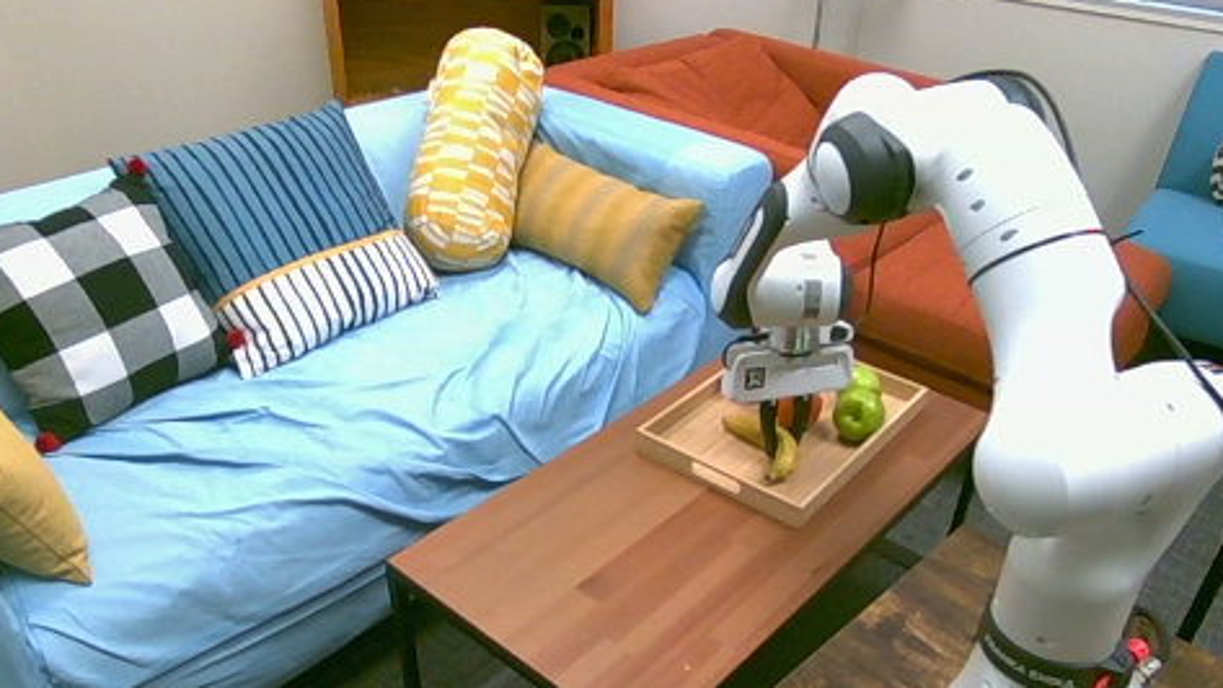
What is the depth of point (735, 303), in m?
1.291
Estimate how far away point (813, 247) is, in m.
1.328
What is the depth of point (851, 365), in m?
1.485
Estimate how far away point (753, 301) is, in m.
1.284
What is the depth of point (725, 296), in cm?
130.4
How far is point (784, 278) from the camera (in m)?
1.292
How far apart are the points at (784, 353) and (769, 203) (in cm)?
30.8
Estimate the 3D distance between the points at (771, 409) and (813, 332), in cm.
13.1
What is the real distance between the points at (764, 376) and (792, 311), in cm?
16.1
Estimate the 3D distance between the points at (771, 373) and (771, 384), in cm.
1.5
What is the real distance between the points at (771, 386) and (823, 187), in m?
0.399
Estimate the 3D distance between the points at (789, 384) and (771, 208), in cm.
35.2
